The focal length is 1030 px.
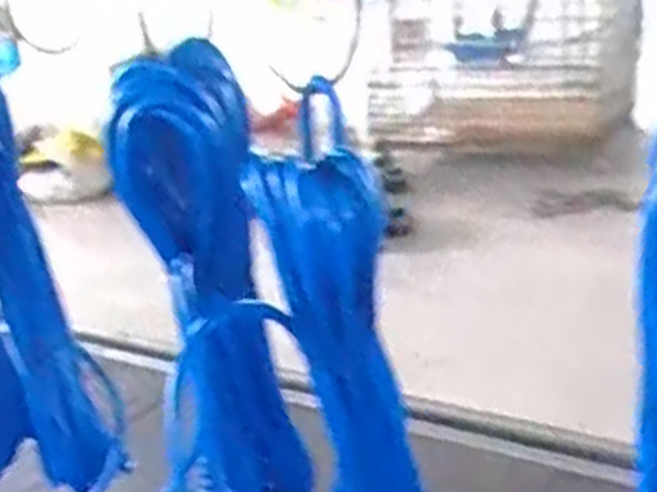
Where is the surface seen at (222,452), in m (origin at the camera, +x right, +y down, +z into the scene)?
(-0.068, 0.133, 0.656)

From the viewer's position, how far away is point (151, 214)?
581 millimetres

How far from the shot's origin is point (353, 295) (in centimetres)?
52.0

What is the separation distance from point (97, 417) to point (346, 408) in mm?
276

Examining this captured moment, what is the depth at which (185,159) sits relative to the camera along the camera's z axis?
0.57m

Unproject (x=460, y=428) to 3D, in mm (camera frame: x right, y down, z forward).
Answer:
(149, 206, 1157)

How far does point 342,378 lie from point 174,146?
6.16 inches

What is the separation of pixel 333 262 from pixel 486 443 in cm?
71.7

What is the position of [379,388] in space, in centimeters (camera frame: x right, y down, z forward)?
(2.8, 7.9, 57.0)

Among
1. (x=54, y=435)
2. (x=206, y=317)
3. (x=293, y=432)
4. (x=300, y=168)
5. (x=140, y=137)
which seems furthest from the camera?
(x=54, y=435)

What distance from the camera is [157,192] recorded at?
57.5 centimetres

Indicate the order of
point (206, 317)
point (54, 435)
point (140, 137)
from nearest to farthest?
1. point (140, 137)
2. point (206, 317)
3. point (54, 435)

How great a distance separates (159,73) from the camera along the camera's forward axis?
530 mm

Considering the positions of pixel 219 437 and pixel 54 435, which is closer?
pixel 219 437

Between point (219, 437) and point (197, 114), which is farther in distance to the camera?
point (219, 437)

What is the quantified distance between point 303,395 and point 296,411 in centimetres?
1.2

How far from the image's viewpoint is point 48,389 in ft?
2.45

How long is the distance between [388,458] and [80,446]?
0.29 m

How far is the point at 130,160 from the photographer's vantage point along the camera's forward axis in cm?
54.9

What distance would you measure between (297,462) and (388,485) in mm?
94

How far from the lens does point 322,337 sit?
0.55 m

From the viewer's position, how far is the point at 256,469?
26.88 inches

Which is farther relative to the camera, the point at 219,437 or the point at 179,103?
the point at 219,437
